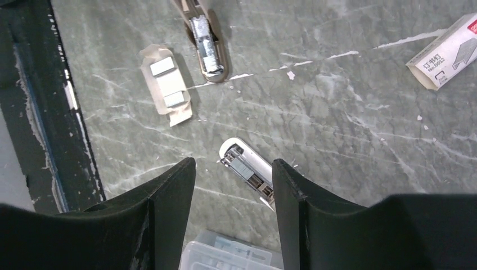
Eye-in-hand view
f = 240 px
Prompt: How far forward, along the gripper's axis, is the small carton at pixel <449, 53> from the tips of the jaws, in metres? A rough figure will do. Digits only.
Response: 0.09

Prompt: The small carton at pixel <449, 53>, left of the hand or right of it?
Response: right

